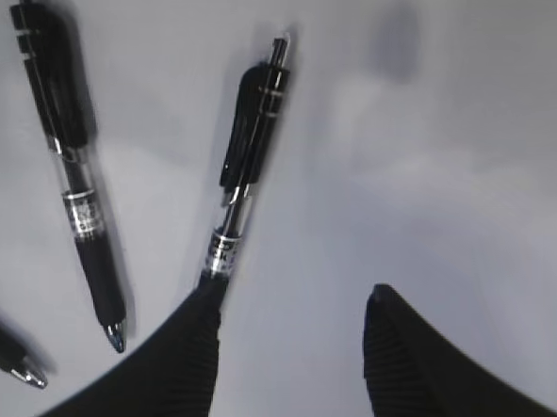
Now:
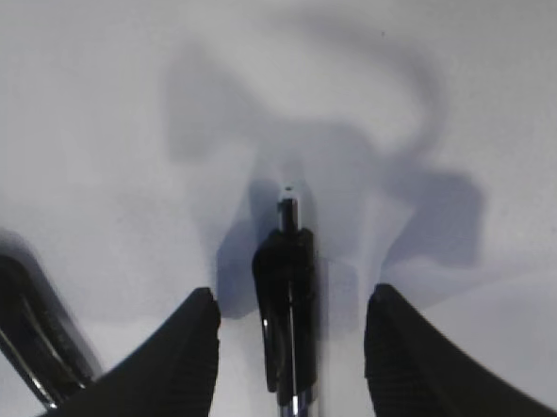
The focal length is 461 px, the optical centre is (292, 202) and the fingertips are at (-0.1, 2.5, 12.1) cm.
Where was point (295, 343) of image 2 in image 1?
[251, 145]
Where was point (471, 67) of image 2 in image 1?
out of view
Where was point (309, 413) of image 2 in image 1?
[243, 205]
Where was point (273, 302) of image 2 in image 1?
[246, 110]
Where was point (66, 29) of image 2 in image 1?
out of view
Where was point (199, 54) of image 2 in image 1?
out of view
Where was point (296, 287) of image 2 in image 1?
[267, 101]
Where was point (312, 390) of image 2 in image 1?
[251, 187]
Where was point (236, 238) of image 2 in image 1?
[233, 59]
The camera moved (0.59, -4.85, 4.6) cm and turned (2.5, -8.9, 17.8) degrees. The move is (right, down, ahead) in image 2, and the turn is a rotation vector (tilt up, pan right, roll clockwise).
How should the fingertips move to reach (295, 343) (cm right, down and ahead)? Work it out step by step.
In image 1: (251, 145)
Lens distortion: small
With the camera's turn undone = (251, 145) rotated by (-2.5, 8.9, -17.8) degrees = (309, 169)
Shift in y = 169 − 343 = -174 px
Pixels from centre = 169 − 202 = -33 px
Depth = (focal length × move down − pixels from centre × move ahead) / shift = (461 × (-4.85) − (-33) × 4.6) / (-174) = (-2235.85 − (-151.8)) / (-174) = -2084.05 / (-174) = 12.0 cm
Right of the camera = (x − centre x) × depth / focal length = (295 − 292) × 12.0 / 461 = 0.1 cm
Down from the camera = (y − centre y) × depth / focal length = (343 − 202) × 12.0 / 461 = 3.7 cm
Offset = (right, down, depth) − fingertips = (0.1, 3.7, 12.0) − (-0.1, 2.5, 12.1) = (0.2, 1.2, -0.1) cm
Would the fingertips close on that exact spot? yes
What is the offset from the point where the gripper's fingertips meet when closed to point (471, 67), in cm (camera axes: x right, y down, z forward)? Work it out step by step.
In image 1: out of view, so can't triangulate
Depth ≈ 10.6 cm
Right of the camera = (x − centre x) × depth / focal length = (471 − 292) × 10.6 / 461 = 4.1 cm
Down from the camera = (y − centre y) × depth / focal length = (67 − 202) × 10.6 / 461 = -3.1 cm
Offset = (right, down, depth) − fingertips = (4.1, -3.1, 10.6) − (-0.1, 2.5, 12.1) = (4.2, -5.6, -1.5) cm
Would the fingertips close on that exact spot? no
